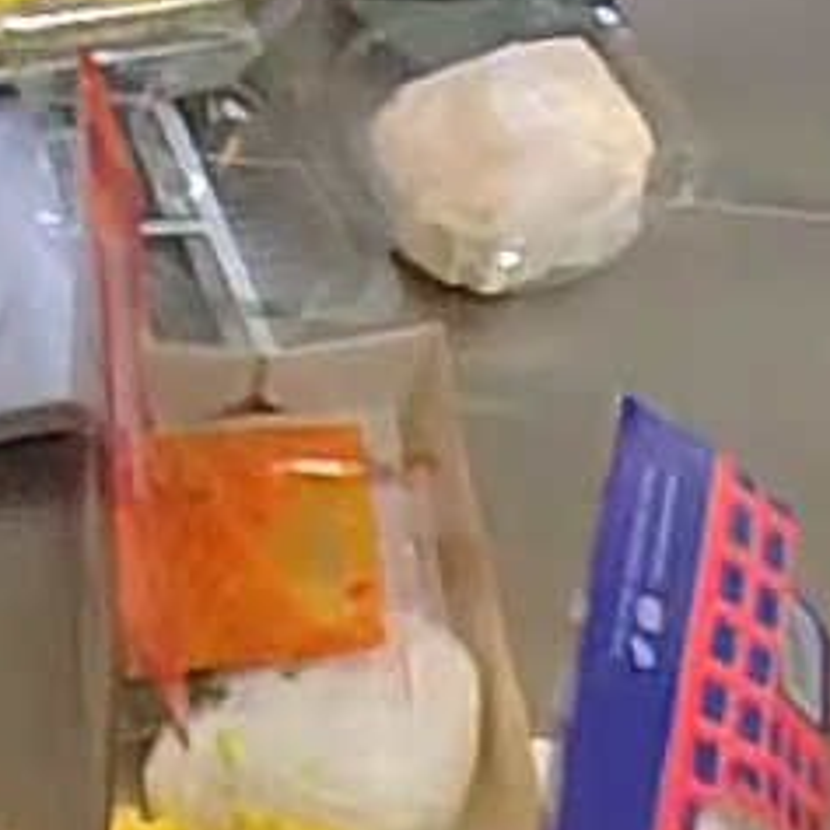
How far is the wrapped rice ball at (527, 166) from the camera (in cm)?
71.7
